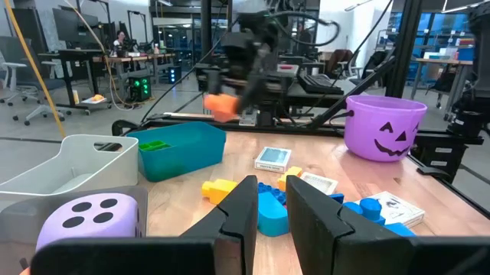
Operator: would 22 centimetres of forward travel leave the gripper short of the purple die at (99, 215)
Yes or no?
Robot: No
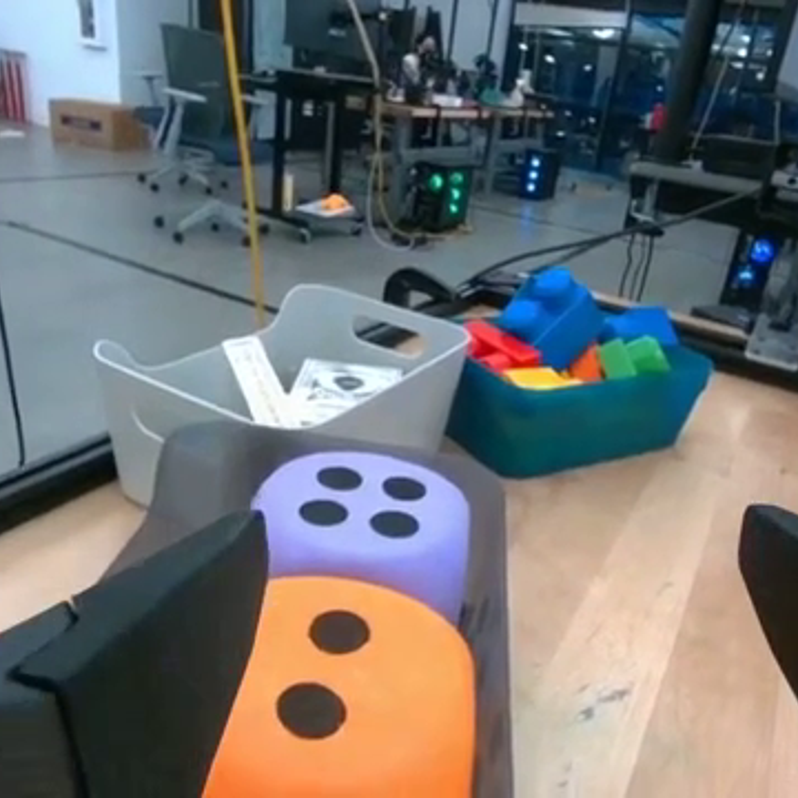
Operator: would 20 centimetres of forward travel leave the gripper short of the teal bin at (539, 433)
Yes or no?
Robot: Yes
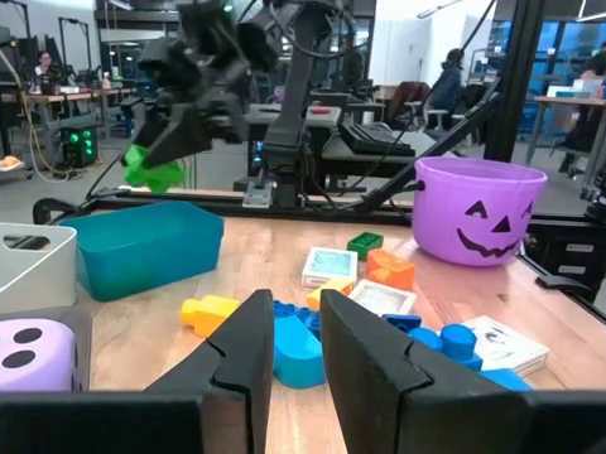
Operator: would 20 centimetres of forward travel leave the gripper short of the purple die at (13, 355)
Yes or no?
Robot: No
